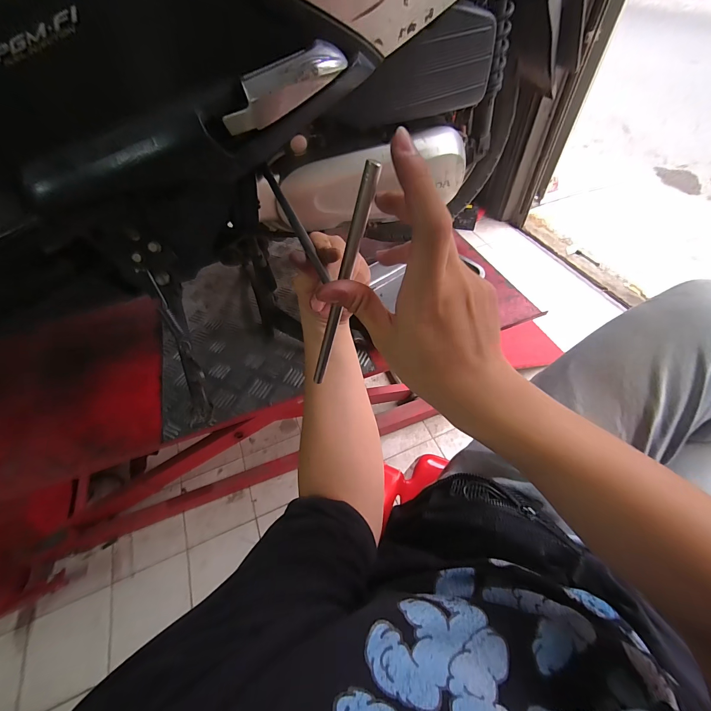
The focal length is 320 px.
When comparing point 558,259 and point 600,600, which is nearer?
point 600,600

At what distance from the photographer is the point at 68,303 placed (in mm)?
433

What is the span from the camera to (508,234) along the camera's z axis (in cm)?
183.5

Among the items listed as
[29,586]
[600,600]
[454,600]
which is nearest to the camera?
[454,600]

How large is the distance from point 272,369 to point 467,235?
1565 mm

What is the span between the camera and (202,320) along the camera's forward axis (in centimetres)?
75.0

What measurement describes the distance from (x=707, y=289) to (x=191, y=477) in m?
1.230

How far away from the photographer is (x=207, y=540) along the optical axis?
934 millimetres

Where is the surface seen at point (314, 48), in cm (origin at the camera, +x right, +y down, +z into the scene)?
(-3.9, -29.1, 30.5)

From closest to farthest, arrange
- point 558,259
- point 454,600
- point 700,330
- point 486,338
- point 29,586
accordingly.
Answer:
point 486,338 → point 454,600 → point 700,330 → point 29,586 → point 558,259

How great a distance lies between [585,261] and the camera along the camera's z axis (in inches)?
67.06

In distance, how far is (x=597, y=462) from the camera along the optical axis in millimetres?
201

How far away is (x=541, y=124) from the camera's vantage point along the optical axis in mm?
1481

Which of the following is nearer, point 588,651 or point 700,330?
point 588,651

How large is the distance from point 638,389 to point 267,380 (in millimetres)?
556

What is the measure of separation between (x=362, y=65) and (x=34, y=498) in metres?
1.193

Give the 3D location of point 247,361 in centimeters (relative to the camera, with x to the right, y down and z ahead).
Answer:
(-21.9, 1.1, 65.7)

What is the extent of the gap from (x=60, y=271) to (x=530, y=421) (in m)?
0.550

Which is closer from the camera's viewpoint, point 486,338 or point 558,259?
point 486,338

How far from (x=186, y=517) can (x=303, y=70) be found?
112.9 cm

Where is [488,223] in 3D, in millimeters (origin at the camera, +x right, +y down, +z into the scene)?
(781, -776, 1898)

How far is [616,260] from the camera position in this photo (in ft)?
5.721

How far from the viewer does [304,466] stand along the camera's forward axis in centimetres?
37.5
